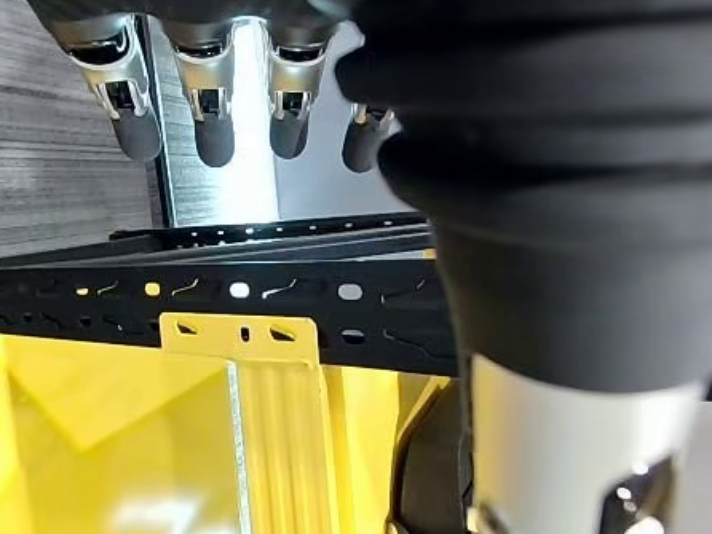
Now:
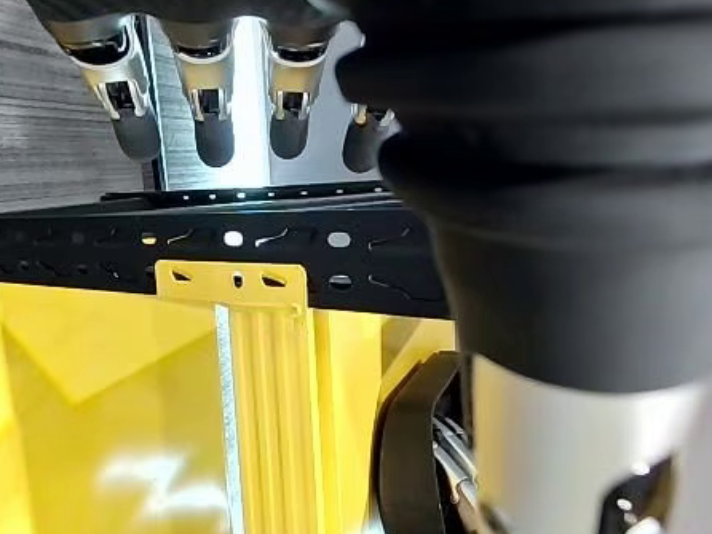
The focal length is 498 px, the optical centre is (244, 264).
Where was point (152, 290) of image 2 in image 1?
[157, 344]
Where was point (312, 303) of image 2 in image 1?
[323, 359]
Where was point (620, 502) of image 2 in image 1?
on the gripper
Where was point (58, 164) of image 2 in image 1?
[66, 205]
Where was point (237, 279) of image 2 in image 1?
[244, 332]
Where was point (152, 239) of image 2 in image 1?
[156, 291]
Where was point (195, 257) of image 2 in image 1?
[201, 309]
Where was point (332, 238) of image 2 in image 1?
[343, 290]
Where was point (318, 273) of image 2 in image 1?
[329, 326]
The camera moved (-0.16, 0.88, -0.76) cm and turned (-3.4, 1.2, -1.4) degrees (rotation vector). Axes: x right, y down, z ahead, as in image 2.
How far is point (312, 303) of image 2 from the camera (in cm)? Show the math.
Match in image 1: (323, 359)
Lens distortion: small
With the camera's turn undone = (323, 359) rotated by (3.4, -1.2, 1.4) degrees = (310, 330)
Shift in y = 330 - 303 = 27 px
Pixels from centre = 330 - 264 = 66 px
Depth = (focal length * move down - pixels from centre * move ahead) / shift = (498 * 0.88 - 66 * (-0.76)) / 27 = (438.24 - (-50.16)) / 27 = 488.4 / 27 = 18.1 cm
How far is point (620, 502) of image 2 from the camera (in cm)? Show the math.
Match in image 1: it moves with the camera, so can't triangulate
Depth by eye ≈ 6.3 cm
